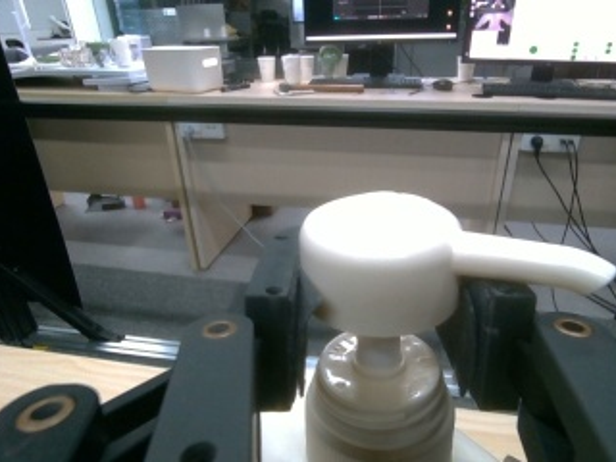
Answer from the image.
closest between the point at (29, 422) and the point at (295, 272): The point at (29, 422)
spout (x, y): (534, 262)
